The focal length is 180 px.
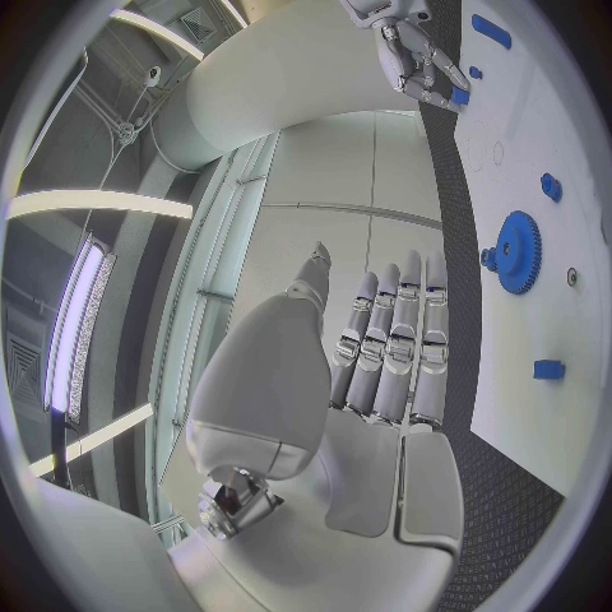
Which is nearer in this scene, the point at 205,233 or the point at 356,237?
the point at 356,237

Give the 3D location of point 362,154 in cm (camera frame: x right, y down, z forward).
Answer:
(38.6, -90.2, 107.2)

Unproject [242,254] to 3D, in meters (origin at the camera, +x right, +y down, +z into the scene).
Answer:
(-0.603, -0.376, 1.458)

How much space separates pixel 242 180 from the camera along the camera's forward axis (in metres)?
1.661

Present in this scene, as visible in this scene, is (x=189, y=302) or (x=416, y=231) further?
(x=189, y=302)

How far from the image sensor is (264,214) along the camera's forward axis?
4.594 ft

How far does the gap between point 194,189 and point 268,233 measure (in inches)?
42.70

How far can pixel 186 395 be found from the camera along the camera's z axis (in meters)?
1.328

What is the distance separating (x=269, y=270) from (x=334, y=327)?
609 millimetres

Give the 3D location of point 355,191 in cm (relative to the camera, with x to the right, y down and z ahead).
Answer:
(29.7, -61.6, 104.8)

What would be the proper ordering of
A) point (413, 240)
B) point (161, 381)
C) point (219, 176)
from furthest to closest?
point (219, 176) > point (161, 381) > point (413, 240)

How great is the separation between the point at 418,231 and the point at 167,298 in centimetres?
194.1

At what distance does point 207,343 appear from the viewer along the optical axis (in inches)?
56.85

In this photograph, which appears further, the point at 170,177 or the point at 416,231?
the point at 170,177

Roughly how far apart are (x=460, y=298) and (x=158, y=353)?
6.157 feet

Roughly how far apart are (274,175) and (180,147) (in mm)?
950

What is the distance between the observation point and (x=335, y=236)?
1055mm

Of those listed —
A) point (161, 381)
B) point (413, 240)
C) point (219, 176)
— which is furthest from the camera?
point (219, 176)

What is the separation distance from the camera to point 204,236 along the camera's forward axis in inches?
58.10

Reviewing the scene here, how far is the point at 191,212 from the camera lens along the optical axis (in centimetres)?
133.9

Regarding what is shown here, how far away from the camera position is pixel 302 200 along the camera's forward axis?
1.227 m

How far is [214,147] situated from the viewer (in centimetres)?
126.7

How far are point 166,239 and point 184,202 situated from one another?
1.248 feet
